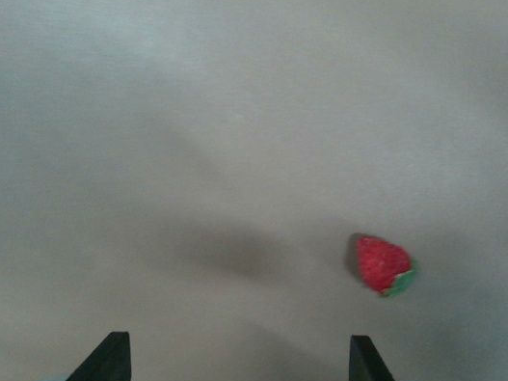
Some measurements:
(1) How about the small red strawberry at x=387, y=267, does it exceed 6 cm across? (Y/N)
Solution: N.
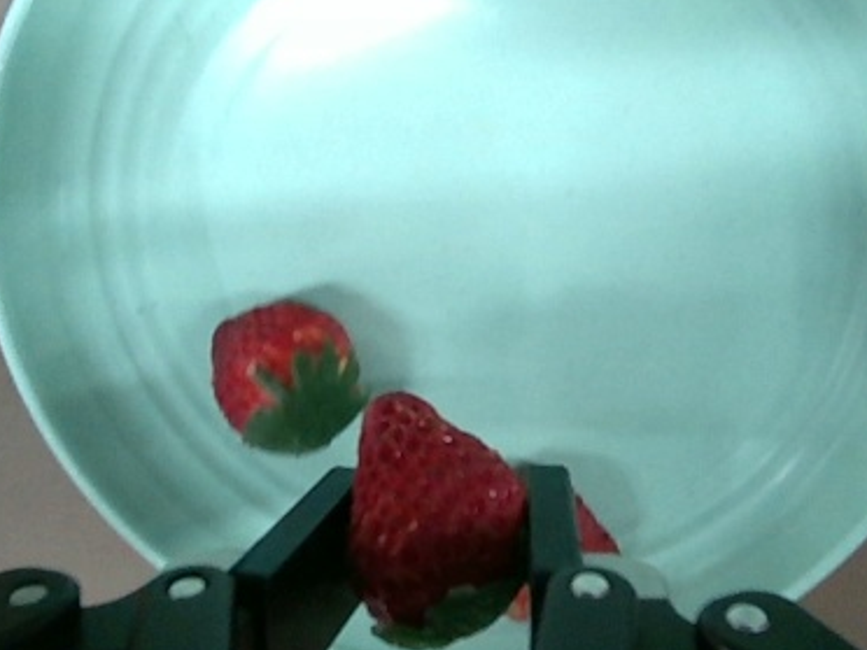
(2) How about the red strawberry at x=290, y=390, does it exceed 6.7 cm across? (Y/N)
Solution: N.
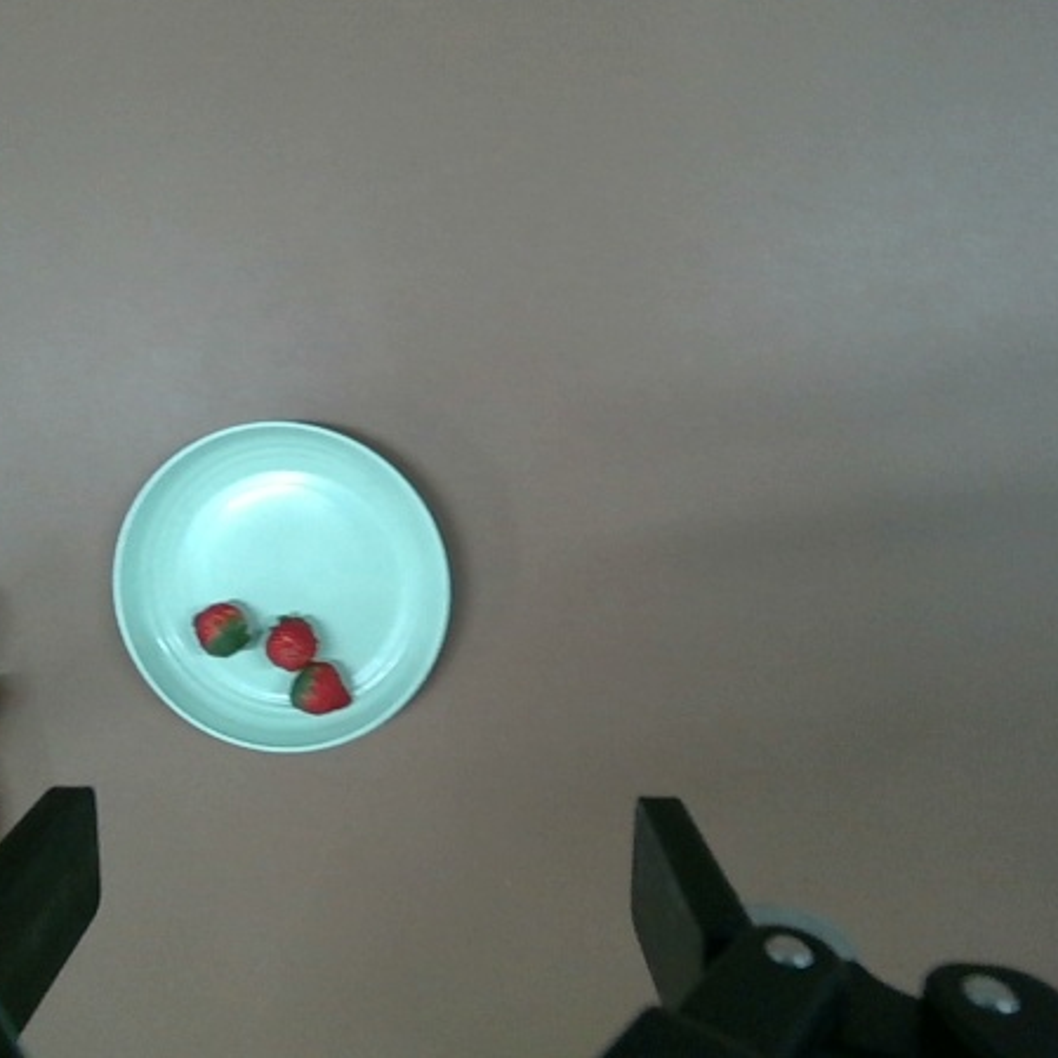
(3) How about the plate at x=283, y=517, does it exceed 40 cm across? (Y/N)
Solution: N.
